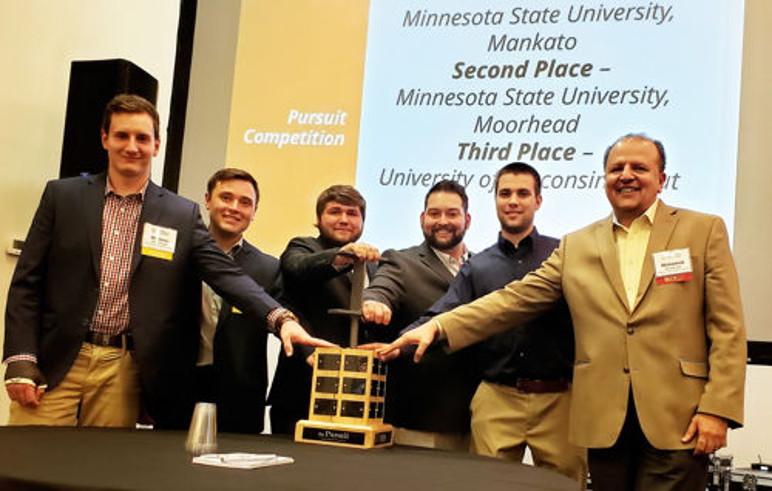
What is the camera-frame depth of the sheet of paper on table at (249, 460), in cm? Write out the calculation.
Edges: (191, 460), (294, 460)
Real size across the view ≈ 21.2 cm
Apparent size = 294 − 191 = 103 px
Focal length ≈ 760 px
Depth = focal length × real size ÷ apparent size = 760 × 21.2 ÷ 103 = 156.4 cm
